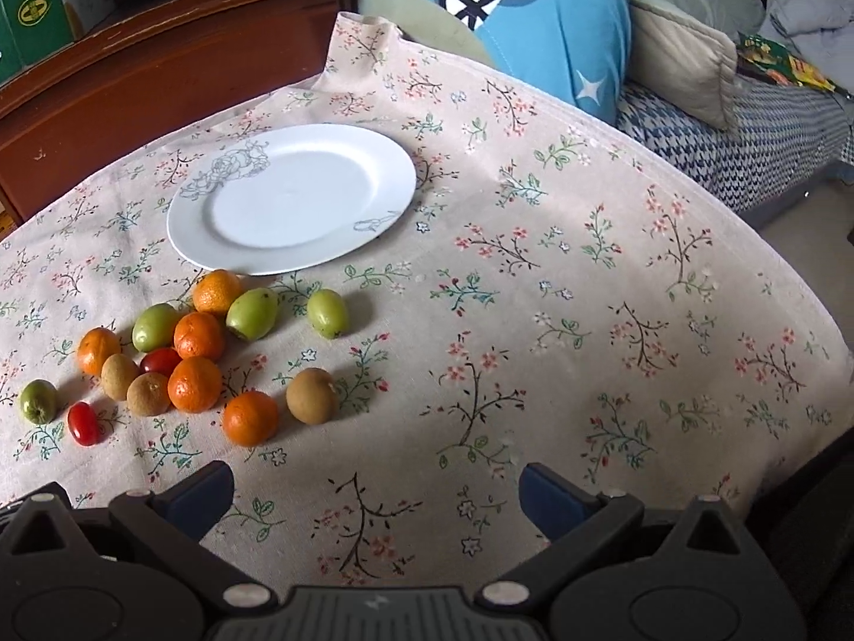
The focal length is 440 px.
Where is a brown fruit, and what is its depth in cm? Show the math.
Position in the image: (312, 395)
Endpoints: (301, 371), (321, 424)
Size in pixels = √((321 − 301)² + (424 − 371)²) = 57 px
Actual size ≈ 2.8 cm
Distance from the camera = focal length × actual size / size in pixels = 440 × 2.8 / 57 = 21.6 cm
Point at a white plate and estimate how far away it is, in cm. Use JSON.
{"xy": [293, 200], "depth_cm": 33.2}
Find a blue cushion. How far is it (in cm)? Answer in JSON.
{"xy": [547, 29], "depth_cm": 21.6}
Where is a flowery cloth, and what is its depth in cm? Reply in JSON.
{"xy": [559, 319], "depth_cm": 25.5}
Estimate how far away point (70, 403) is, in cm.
24.9
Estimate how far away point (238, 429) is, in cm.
21.1
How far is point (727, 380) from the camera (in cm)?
21.9
